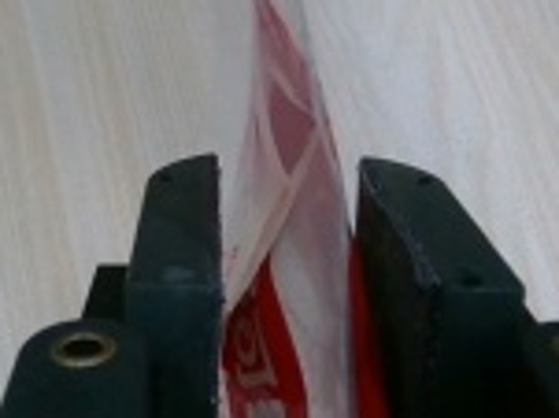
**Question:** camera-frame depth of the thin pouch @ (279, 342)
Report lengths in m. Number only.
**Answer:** 0.089

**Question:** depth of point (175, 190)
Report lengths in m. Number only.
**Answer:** 0.095

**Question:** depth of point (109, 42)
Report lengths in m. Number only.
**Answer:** 0.289

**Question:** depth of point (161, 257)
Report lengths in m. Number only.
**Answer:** 0.079

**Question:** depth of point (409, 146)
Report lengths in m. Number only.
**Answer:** 0.298

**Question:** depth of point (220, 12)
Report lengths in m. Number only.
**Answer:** 0.300

